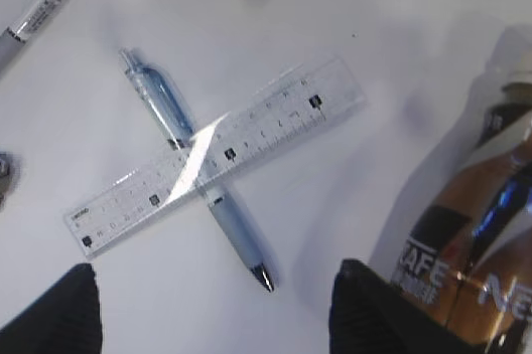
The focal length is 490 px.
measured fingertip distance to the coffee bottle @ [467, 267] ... 12.6 centimeters
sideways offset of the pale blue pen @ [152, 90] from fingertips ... left by 2.8 centimeters
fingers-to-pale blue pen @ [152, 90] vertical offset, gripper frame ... up by 0.4 centimeters
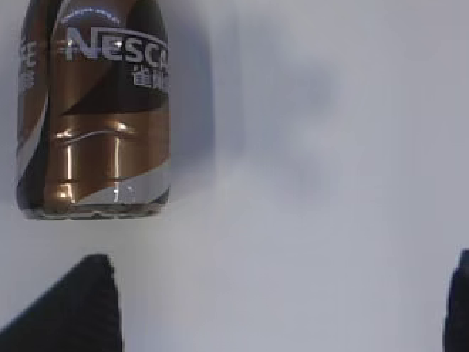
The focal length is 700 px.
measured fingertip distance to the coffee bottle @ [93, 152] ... 14.8 centimeters
